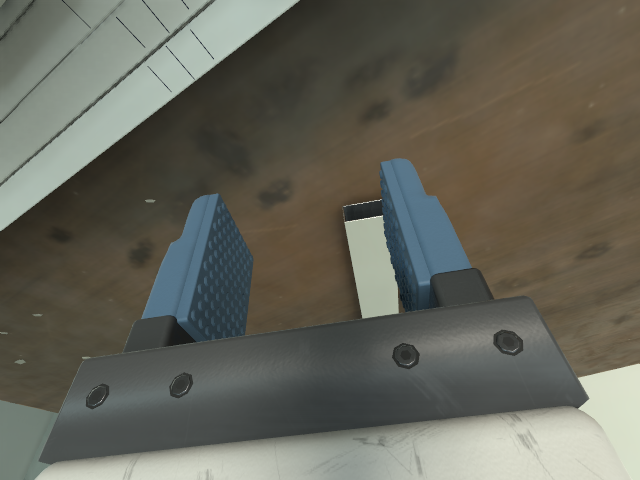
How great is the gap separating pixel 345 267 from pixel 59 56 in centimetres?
25.9

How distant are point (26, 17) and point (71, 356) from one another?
44.3cm

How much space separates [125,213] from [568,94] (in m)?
0.333

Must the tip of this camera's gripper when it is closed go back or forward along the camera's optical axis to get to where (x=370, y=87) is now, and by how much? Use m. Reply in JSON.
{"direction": "forward", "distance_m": 0.078}

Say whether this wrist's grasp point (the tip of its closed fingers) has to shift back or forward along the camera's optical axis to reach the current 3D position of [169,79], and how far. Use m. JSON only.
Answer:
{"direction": "forward", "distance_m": 0.031}

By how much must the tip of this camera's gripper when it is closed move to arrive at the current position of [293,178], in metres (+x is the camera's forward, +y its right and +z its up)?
(0.125, -0.016, 0.038)

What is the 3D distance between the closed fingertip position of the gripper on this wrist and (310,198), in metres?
0.142

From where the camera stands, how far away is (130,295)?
354 millimetres

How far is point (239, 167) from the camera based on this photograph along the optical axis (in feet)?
0.810

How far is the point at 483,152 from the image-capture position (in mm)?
248

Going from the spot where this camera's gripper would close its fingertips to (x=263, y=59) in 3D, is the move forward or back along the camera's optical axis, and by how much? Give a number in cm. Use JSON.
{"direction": "forward", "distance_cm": 6.4}

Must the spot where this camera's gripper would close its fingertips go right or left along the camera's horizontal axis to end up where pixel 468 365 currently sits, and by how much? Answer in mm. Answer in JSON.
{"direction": "right", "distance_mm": 30}

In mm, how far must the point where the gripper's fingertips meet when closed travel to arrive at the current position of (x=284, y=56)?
117

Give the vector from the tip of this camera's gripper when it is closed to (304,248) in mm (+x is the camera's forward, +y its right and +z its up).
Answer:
(183, -10, -17)

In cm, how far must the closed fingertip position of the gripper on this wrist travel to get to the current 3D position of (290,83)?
11.5

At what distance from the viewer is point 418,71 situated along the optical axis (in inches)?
8.02

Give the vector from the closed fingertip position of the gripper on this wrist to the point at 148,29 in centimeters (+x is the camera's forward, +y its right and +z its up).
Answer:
(1.6, -7.1, 8.3)

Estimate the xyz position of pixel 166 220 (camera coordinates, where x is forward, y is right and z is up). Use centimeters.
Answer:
(28.1, -12.8, 1.6)

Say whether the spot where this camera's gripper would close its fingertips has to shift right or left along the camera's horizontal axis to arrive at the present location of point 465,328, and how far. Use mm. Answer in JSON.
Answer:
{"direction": "right", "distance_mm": 31}

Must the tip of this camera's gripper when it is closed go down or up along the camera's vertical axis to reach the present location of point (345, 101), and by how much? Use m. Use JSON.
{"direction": "up", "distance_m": 0.079}
